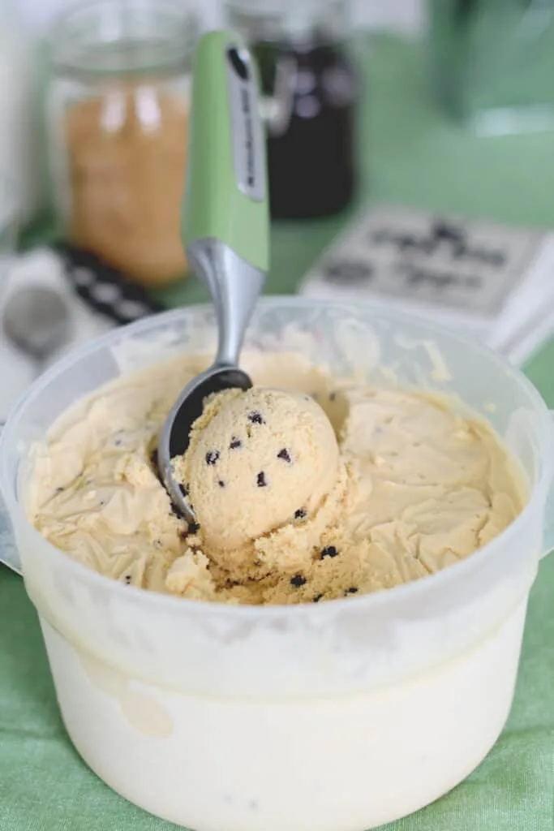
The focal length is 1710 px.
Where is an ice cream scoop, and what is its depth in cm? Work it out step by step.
Location: (221, 223)
Opposite edges: (191, 516), (234, 34)
Apparent span = √((234 − 191)² + (516 − 34)²) = 484 px
True span ≈ 17.6 cm
Distance = focal length × true span / apparent span = 1710 × 17.6 / 484 = 62.2 cm
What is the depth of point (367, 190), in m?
0.93
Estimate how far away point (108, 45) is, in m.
0.84
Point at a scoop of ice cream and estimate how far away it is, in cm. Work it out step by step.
Location: (256, 464)
Opposite edges: (199, 521), (318, 405)
Apparent span = √((318 − 199)² + (521 − 405)²) = 166 px
True span ≈ 5.4 cm
Distance = focal length × true span / apparent span = 1710 × 5.4 / 166 = 55.6 cm
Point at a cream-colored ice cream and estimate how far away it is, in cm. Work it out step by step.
Location: (268, 493)
Opposite edges: (35, 487), (517, 487)
Apparent span = 517 − 35 = 482 px
True span ≈ 15.9 cm
Distance = focal length × true span / apparent span = 1710 × 15.9 / 482 = 56.4 cm
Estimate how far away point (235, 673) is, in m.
0.50
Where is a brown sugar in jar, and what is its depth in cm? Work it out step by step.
Location: (128, 179)
Opposite edges: (119, 84), (138, 281)
Apparent span = √((138 − 119)² + (281 − 84)²) = 198 px
True span ≈ 9.3 cm
Distance = focal length × true span / apparent span = 1710 × 9.3 / 198 = 80.3 cm
